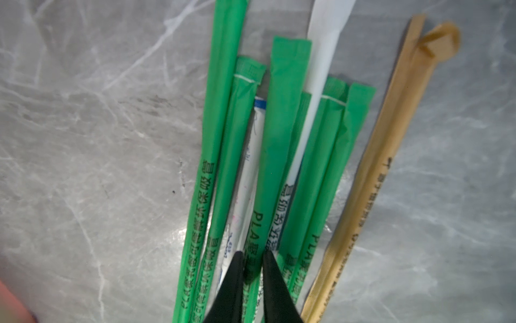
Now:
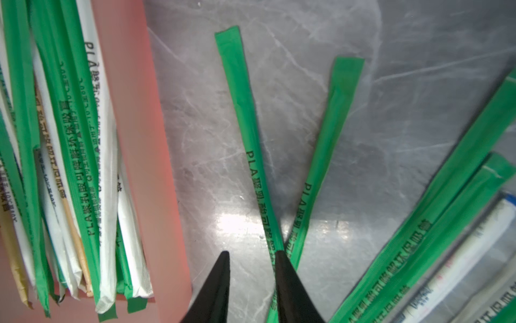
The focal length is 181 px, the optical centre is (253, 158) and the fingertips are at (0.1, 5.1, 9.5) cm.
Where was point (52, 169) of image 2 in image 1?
out of view
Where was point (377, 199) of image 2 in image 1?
[122, 149]
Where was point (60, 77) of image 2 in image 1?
out of view
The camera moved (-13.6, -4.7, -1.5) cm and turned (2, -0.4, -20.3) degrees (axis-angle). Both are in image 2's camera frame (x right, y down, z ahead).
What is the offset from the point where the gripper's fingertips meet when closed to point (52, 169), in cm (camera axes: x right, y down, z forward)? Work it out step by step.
Same point in image 1: out of view, so can't triangulate
Depth by eye: about 13.0 cm
Right of the camera = (x - centre x) * depth / focal length = (52 - 253) * 13.0 / 181 = -14.4 cm
Down from the camera = (y - centre y) * depth / focal length = (169 - 158) * 13.0 / 181 = 0.8 cm
From the fingertips = (right, down, depth) - fingertips = (-14.4, 0.8, 13.0) - (0.1, 5.1, 9.5) = (-14.5, -4.3, 3.5) cm
Between the fingers? no
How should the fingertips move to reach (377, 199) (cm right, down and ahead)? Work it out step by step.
Same point in image 1: (122, 149)
Lens distortion: small
With the camera's turn undone = (122, 149) rotated by (-2, 0.4, 20.3) degrees = (135, 111)
Disparity in x = 135 - 377 = -242 px
Pixels from centre = 135 - 253 = -118 px
Depth = (focal length * move right - pixels from centre * move ahead) / disparity = (181 * (-13.6) - (-118) * (-1.5)) / (-242) = (-2461.6 - 177) / (-242) = -2638.6 / (-242) = 10.9 cm
Right of the camera: about 7.5 cm
Down from the camera: about 2.3 cm
From the fingertips = (right, down, depth) - fingertips = (7.5, 2.3, 10.9) - (0.1, 5.1, 9.5) = (7.4, -2.8, 1.4) cm
Between the fingers? no
